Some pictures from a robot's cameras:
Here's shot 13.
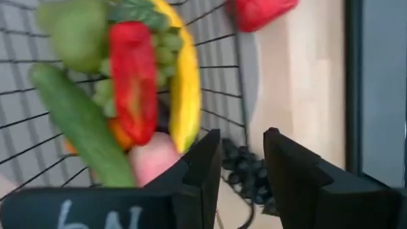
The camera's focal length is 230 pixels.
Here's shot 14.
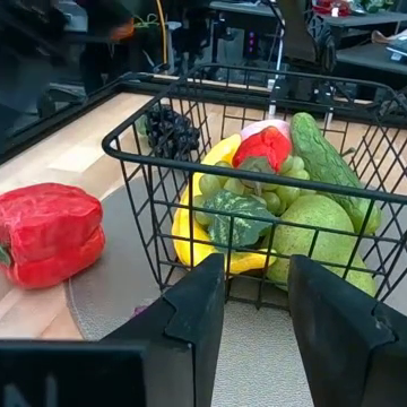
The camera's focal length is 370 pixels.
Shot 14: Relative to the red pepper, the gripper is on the right.
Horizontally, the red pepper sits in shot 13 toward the left.
